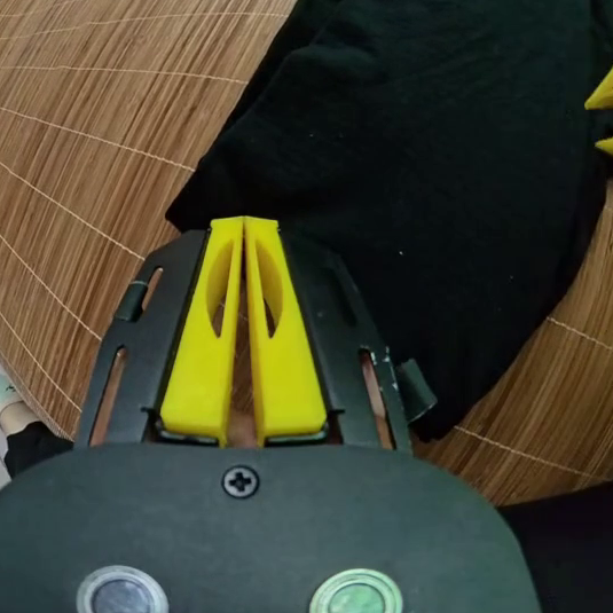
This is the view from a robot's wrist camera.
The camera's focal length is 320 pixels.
Operator: At what distance from the camera does the surface at column 174, row 458 appear?
Robot: about 5.3 cm
Operator: Which one's nearer, the surface at column 453, row 431 or the surface at column 473, row 183?
Robot: the surface at column 473, row 183
Operator: Which is further into the scene, the surface at column 468, row 346 or the surface at column 141, row 220?
Robot: the surface at column 141, row 220
Operator: Is the camera more than 30 cm away from the surface at column 325, row 130?
Robot: no
Operator: how far between the surface at column 453, row 431 and the surface at column 141, row 220
Robot: about 26.6 cm
Operator: Looking at this photo, what's the depth of the surface at column 427, row 252?
Robot: about 16.5 cm
Operator: how far is the surface at column 325, row 130 from the surface at column 427, row 252 in real life
Robot: about 9.0 cm
